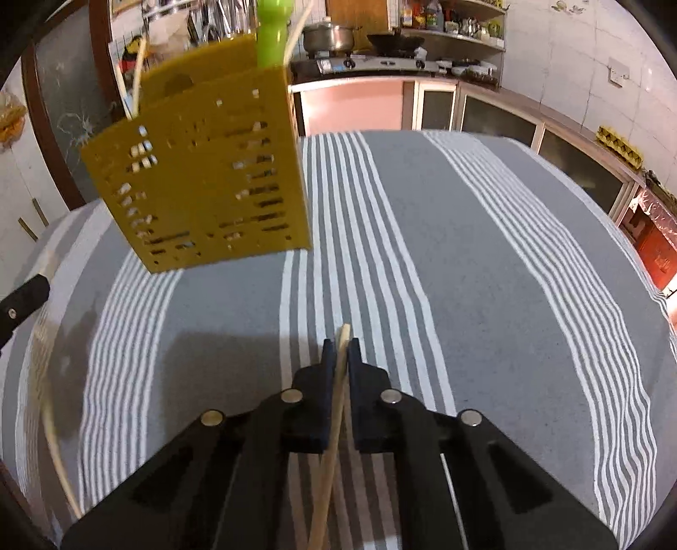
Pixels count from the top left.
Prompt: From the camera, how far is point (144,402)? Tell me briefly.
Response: From where the picture was taken, point (144,402) is about 11.7cm away.

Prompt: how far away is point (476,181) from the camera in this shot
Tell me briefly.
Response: From the lens, point (476,181) is about 24.0cm away.

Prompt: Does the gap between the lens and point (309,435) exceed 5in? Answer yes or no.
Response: No

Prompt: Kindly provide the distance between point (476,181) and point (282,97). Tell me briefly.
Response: In the real scene, point (476,181) and point (282,97) are separated by 21.9cm, point to point.

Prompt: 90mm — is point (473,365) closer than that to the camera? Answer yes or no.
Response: No

